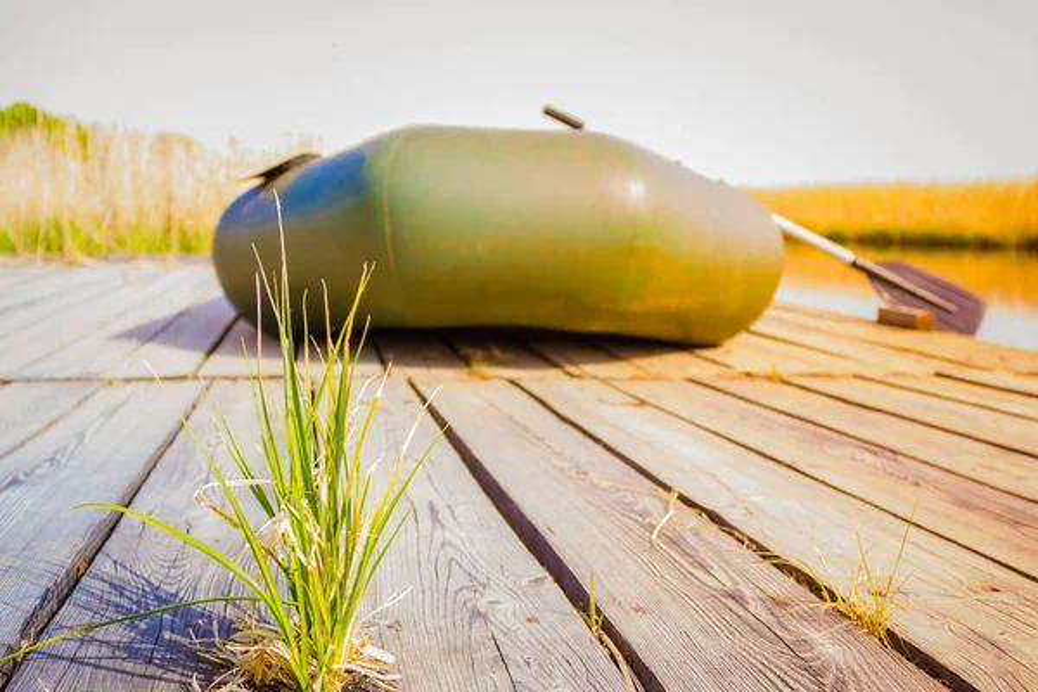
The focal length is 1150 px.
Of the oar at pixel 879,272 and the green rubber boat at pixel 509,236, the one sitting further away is the oar.
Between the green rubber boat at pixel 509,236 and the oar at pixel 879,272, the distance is 1.34 m.
